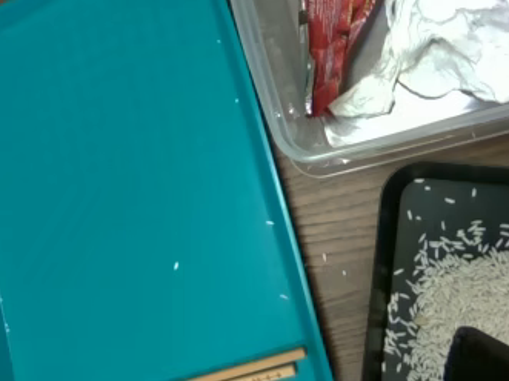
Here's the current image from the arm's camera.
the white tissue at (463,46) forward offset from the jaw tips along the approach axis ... 22.8 cm.
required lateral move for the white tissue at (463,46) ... Right.
